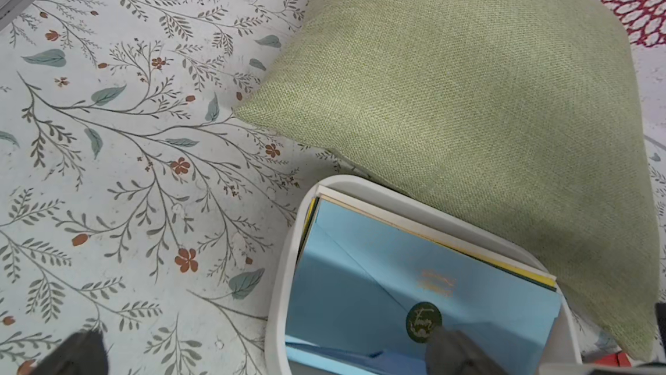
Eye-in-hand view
Q: Ignoring left-right and up-down, how far ahead of the fingers along the gripper's pointing direction is the light blue envelope located at 380,287? (in centimetres)
A: 14.0
Q: how far left or right do the fingers have to go to be in line with the light blue envelope located at 380,287
(in centimetres) Use signs: + is right.
A: 7.3
